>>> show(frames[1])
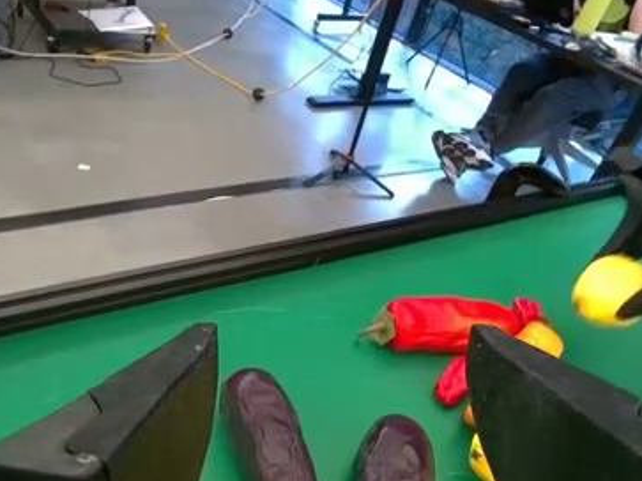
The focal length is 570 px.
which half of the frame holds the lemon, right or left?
right

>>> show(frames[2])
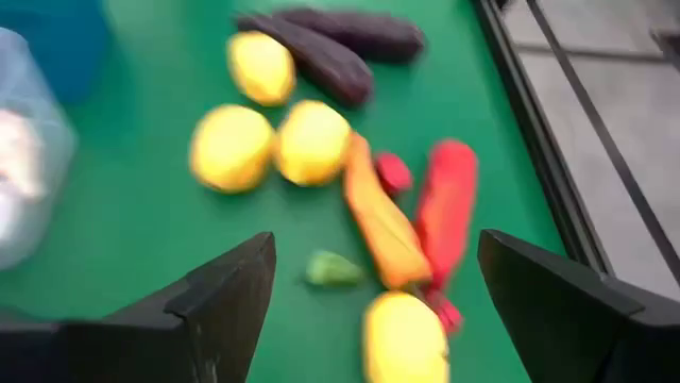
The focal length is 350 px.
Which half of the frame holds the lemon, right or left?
left

